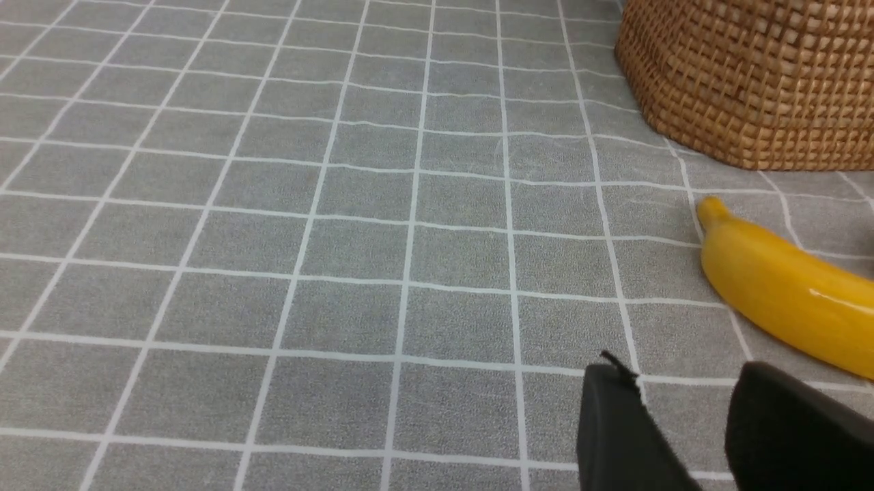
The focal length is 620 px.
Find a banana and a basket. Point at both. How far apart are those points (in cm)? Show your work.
Banana: pixel (786, 286), depth ≈ 24.3 cm
Basket: pixel (751, 82), depth ≈ 31.1 cm
Difference in the image plane ≈ 10.1 cm
Depth difference = 31.1 - 24.3 = 6.8 cm
Distance = √(difference in the image plane² + depth difference²) = √(10.1² + 6.8²) = 12.2 cm
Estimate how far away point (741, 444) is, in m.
0.113
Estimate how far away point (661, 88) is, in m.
0.345
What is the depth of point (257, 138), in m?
0.327
